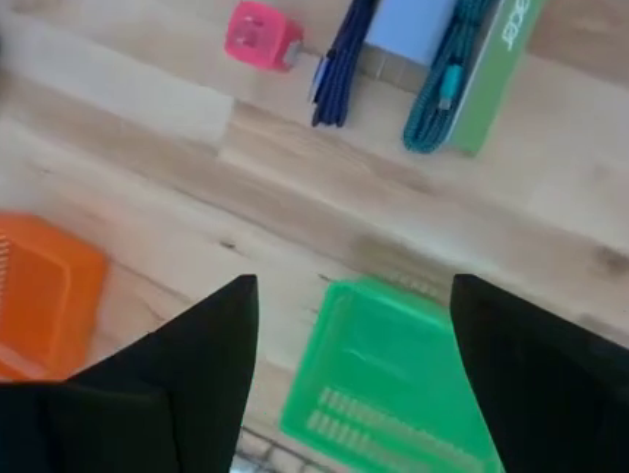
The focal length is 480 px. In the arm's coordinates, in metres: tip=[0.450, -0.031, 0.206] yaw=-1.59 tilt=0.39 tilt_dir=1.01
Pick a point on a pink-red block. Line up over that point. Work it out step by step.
Pink-red block: pixel (259, 35)
Going straight down, the gripper lands at: (441, 196)
Gap right in the picture ~ -0.103 m
Gap up in the picture ~ 0.097 m
Picture right, in the arm's axes = (cos(yaw), sin(yaw)) = (cos(-1.59), sin(-1.59)) = (-0.019, -1.000)
Picture up, in the arm's axes = (-sin(yaw), cos(yaw)) = (1.000, -0.019)
Move = gap right * picture right + gap up * picture up = -0.103 * (-0.019, -1.000) + 0.097 * (1.000, -0.019) = (0.099, 0.101) m
New position = tip + move = (0.450, -0.031) + (0.099, 0.101) = (0.549, 0.070) m
Length of the move = sqrt(0.099**2 + 0.101**2) = 0.141 m
Lined up before moving (within 0.02 m)? 0.141 >= 0.02, so no
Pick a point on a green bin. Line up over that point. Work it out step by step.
Green bin: pixel (408, 377)
Going straight down, the gripper lands at: (441, 196)
Gap right in the picture ~ -0.017 m
Gap up in the picture ~ -0.126 m
Picture right, in the arm's axes = (cos(yaw), sin(yaw)) = (cos(-1.59), sin(-1.59)) = (-0.019, -1.000)
Picture up, in the arm's axes = (-sin(yaw), cos(yaw)) = (1.000, -0.019)
Move = gap right * picture right + gap up * picture up = -0.017 * (-0.019, -1.000) + (-0.126) * (1.000, -0.019) = (-0.126, 0.019) m
New position = tip + move = (0.450, -0.031) + (-0.126, 0.019) = (0.324, -0.012) m
Length of the move = sqrt((-0.126)**2 + 0.019**2) = 0.127 m
Lined up before moving (within 0.02 m)? 0.127 >= 0.02, so no
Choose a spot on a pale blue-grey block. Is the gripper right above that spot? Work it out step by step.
Pale blue-grey block: pixel (408, 19)
Going straight down, the gripper lands at: (441, 196)
Gap right in the picture ~ -0.018 m
Gap up in the picture ~ 0.103 m
Picture right, in the arm's axes = (cos(yaw), sin(yaw)) = (cos(-1.59), sin(-1.59)) = (-0.019, -1.000)
Picture up, in the arm's axes = (-sin(yaw), cos(yaw)) = (1.000, -0.019)
Move = gap right * picture right + gap up * picture up = -0.018 * (-0.019, -1.000) + 0.103 * (1.000, -0.019) = (0.103, 0.016) m
New position = tip + move = (0.450, -0.031) + (0.103, 0.016) = (0.553, -0.015) m
Length of the move = sqrt(0.103**2 + 0.016**2) = 0.104 m
Lined up (within 0.02 m)? 0.104 >= 0.02, so no
